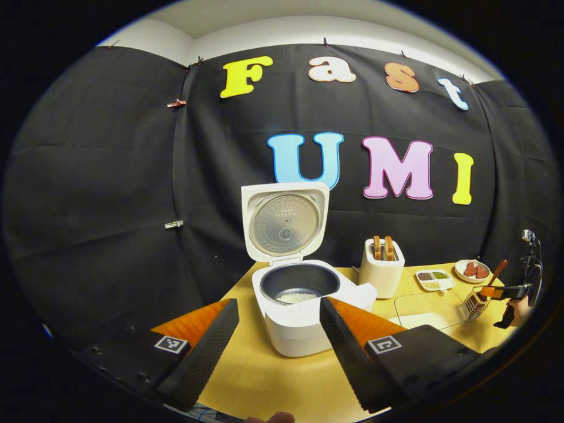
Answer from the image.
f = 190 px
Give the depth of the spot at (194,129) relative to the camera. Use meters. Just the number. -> 0.803
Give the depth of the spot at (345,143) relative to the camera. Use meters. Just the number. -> 0.733
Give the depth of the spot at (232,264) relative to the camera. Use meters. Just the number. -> 0.944
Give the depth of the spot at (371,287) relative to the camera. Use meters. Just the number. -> 0.334
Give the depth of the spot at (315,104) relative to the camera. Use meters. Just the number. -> 0.711
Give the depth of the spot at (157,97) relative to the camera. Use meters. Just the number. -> 0.621
